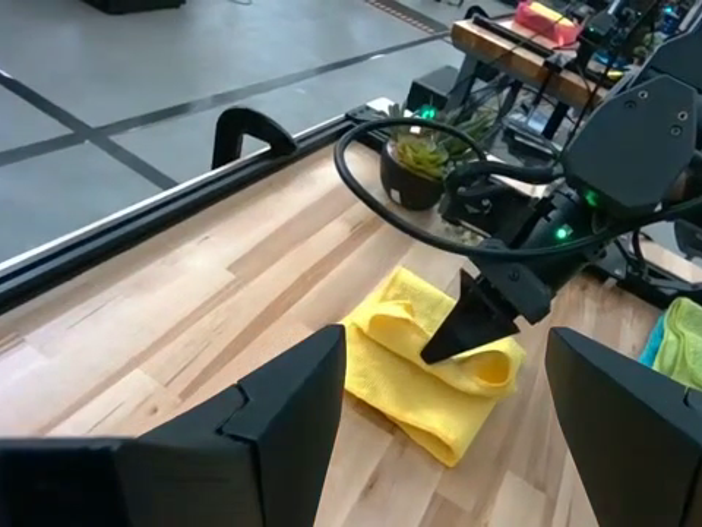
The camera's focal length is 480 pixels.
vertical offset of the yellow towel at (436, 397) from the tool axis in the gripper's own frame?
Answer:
Down 17.3 centimeters.
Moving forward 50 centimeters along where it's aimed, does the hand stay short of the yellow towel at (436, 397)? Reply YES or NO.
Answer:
NO.
